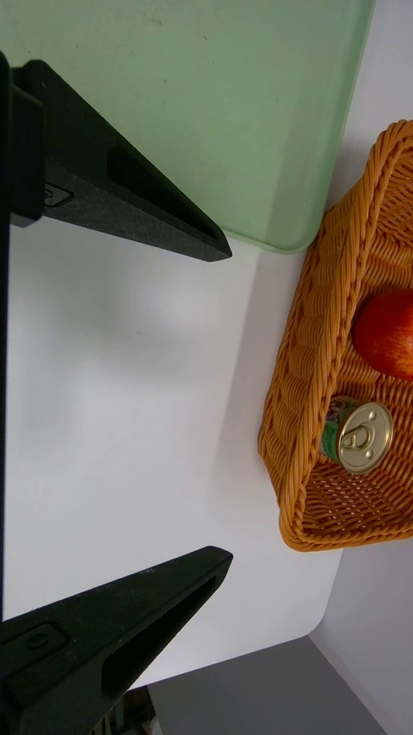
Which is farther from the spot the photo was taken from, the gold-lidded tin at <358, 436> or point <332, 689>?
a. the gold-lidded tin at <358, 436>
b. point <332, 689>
b.
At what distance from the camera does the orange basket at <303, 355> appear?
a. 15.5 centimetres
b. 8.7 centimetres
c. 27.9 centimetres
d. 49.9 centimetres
c.
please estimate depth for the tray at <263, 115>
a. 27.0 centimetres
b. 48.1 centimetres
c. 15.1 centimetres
a.
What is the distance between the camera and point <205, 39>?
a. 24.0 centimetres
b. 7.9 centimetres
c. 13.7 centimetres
a.
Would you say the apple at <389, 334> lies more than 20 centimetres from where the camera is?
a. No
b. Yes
b.
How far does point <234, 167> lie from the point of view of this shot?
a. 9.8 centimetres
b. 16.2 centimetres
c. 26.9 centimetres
c.
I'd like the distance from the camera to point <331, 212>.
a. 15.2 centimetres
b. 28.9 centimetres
b.
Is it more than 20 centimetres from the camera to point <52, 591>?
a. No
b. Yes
b.
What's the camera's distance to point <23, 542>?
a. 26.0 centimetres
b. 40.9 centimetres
a.
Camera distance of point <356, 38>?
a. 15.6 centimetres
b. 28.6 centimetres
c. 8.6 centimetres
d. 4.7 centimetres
b.
